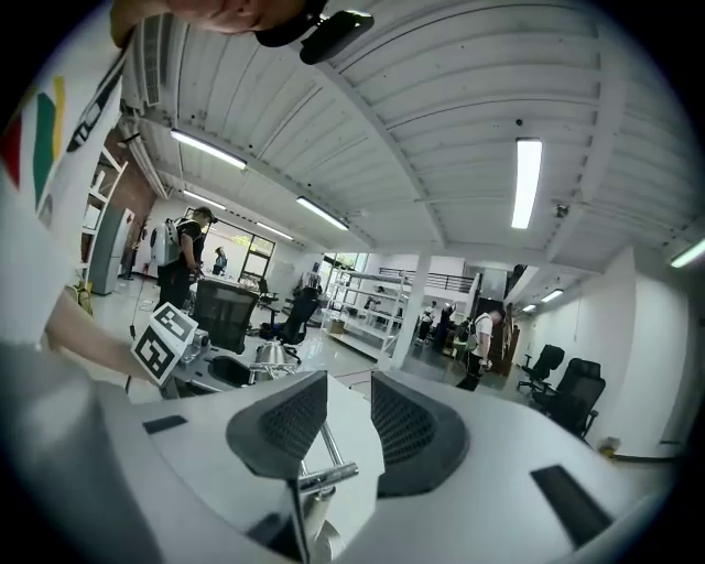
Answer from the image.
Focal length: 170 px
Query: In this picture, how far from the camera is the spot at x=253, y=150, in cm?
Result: Depth: 191.0 centimetres.
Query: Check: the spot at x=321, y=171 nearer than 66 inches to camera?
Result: No
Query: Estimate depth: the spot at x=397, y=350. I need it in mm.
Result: 3379 millimetres or so.
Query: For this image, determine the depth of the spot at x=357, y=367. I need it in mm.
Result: 2871 millimetres, roughly.
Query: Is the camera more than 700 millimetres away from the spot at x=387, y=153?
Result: Yes
